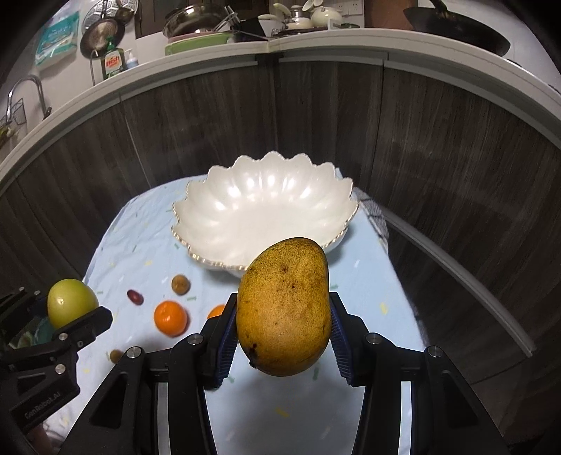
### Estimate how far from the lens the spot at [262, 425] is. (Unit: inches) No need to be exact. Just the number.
6

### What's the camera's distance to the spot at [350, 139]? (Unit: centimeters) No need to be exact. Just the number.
44

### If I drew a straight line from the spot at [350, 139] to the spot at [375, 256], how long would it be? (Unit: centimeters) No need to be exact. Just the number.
29

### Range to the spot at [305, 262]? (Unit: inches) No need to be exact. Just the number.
4

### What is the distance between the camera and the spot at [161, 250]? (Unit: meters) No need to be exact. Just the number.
0.34

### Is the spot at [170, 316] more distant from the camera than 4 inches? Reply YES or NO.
YES

